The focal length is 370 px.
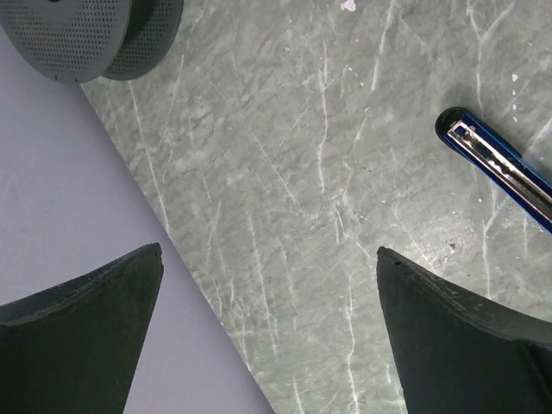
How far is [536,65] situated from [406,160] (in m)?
0.11

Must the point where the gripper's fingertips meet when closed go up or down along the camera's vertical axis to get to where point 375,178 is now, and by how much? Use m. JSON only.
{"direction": "up", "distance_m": 0.044}

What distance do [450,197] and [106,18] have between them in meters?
0.33

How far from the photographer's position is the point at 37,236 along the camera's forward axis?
38.6cm

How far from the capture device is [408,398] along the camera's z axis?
0.11 meters

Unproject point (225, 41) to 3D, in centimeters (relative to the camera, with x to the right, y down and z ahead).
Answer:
(-4.8, -15.7, 35.5)

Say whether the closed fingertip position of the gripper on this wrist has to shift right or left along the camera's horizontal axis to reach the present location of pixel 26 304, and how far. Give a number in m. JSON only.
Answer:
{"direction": "left", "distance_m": 0.055}

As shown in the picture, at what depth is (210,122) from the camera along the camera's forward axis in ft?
1.30

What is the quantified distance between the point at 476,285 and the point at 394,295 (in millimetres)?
249

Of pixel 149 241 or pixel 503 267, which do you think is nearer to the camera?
pixel 503 267

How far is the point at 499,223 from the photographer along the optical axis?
0.987ft

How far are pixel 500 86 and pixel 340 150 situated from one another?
134mm

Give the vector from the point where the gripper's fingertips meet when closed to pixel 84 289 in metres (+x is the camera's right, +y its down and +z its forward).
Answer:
(-0.046, 0.003, -0.052)

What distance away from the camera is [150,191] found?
0.47 meters

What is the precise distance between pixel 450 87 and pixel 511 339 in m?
0.27

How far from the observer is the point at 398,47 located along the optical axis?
0.29m

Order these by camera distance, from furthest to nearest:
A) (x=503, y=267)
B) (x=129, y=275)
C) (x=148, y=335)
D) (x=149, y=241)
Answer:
(x=149, y=241)
(x=148, y=335)
(x=503, y=267)
(x=129, y=275)

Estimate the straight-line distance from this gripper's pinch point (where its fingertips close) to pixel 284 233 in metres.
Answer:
0.25

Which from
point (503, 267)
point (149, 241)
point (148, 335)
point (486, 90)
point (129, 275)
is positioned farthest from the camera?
point (149, 241)

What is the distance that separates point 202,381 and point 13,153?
1.122 feet

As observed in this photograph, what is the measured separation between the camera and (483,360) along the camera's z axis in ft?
0.23

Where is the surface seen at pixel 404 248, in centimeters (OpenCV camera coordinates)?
(12.0, 3.9, 34.6)

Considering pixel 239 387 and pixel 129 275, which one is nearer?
pixel 129 275

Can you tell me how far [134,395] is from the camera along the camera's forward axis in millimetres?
399

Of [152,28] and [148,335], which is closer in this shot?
[152,28]

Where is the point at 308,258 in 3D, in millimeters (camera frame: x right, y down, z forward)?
(35, 55, 398)

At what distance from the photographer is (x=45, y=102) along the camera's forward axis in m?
0.44
